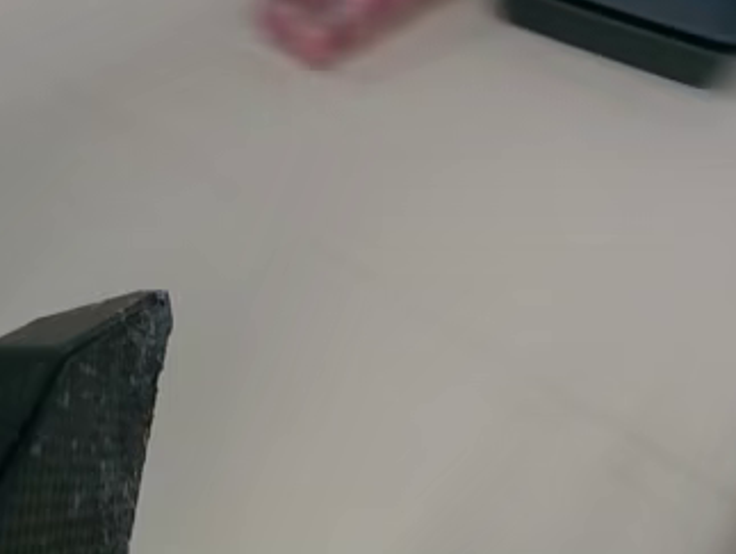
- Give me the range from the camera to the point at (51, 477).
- 0.069 m
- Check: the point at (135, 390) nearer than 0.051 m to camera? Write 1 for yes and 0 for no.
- 0
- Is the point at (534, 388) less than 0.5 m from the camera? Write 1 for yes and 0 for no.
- 1
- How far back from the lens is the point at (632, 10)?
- 0.371 m
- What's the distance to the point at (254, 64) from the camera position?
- 0.380 m
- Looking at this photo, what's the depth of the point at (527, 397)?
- 0.263 m
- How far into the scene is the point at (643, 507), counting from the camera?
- 0.237 m
